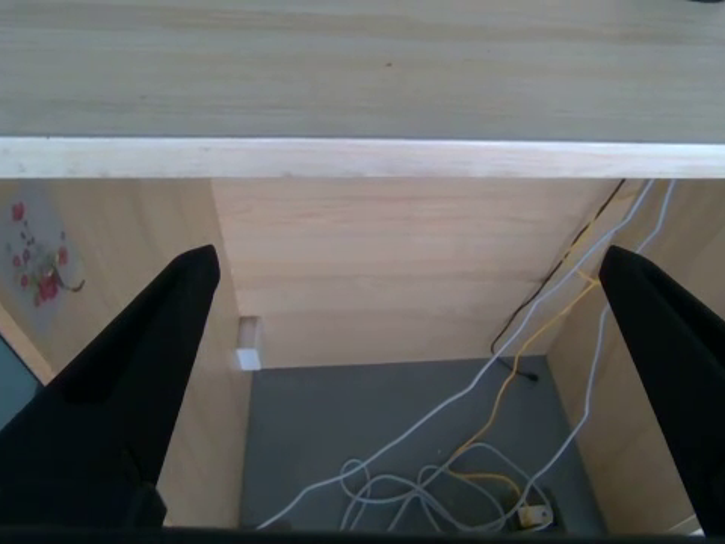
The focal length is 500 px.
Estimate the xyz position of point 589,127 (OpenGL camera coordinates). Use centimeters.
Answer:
(8.9, 5.6, -19.5)

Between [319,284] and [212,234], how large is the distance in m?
0.263

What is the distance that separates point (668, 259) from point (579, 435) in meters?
0.475

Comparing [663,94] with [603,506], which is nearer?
[663,94]

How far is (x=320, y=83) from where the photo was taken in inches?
8.34

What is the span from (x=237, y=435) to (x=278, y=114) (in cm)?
92.3

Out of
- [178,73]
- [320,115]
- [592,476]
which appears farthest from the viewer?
[592,476]

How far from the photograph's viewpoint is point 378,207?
872 mm

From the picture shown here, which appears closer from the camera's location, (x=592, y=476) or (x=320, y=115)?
(x=320, y=115)

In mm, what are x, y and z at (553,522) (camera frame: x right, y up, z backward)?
(397, -520, -1026)

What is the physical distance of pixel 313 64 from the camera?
226 millimetres

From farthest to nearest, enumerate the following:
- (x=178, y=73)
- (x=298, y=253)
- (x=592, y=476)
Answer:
(x=592, y=476)
(x=298, y=253)
(x=178, y=73)

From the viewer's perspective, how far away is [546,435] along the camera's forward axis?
1131mm

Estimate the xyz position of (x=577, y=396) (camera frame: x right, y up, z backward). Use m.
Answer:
(0.482, -0.279, -1.110)

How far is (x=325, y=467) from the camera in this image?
1074 millimetres

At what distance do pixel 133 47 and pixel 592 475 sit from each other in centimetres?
115.6

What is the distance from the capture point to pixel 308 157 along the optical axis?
0.179 m

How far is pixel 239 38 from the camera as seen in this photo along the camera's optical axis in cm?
24.5

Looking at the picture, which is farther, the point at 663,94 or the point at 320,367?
the point at 320,367

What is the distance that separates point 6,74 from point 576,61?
253mm

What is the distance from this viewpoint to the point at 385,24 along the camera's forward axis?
0.885ft

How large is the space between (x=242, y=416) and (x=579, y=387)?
735 millimetres

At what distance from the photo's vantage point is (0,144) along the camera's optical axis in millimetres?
176
